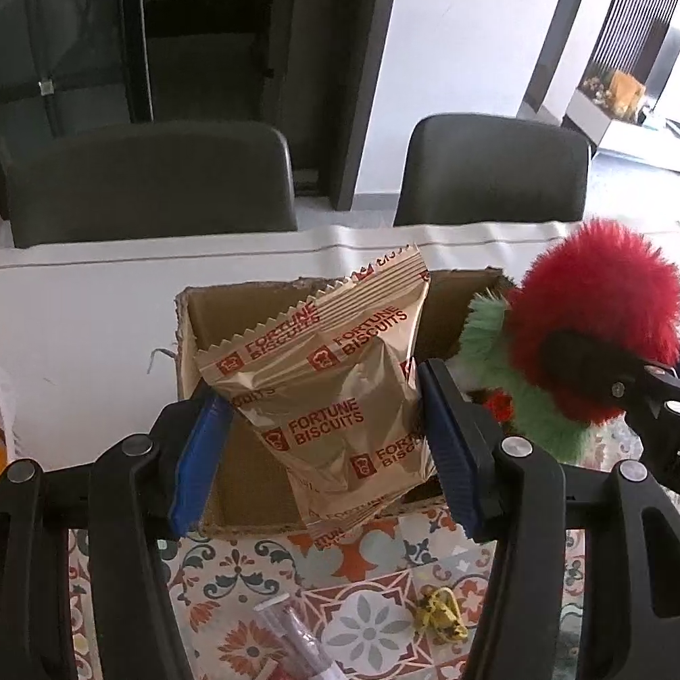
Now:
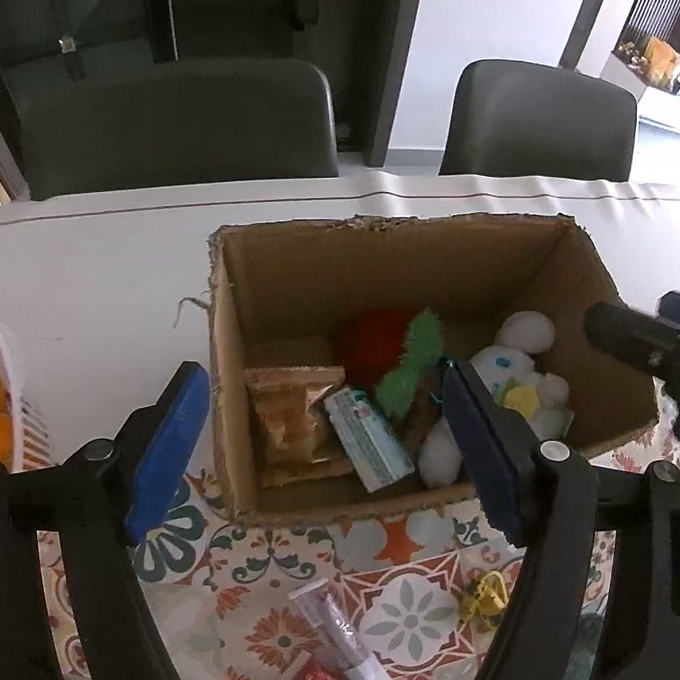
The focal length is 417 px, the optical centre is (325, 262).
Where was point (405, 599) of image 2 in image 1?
[363, 613]
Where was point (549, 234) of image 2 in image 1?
[478, 286]
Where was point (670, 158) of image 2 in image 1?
[633, 190]
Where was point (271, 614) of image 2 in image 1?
[239, 626]
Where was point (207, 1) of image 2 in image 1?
[182, 43]
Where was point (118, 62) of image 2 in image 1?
[95, 107]
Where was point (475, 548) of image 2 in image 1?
[426, 567]
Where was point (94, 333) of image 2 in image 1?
[76, 374]
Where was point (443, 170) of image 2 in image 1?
[397, 220]
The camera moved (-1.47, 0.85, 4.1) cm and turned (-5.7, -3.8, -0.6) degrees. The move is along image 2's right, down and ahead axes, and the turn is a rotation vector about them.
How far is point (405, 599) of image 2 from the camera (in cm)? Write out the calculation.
Same point in image 1: (363, 613)
Lens distortion: too large to triangulate
Depth ≈ 22.6 cm
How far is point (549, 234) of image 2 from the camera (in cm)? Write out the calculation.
Same point in image 1: (478, 286)
Lens distortion: too large to triangulate
Depth ≈ 25.1 cm
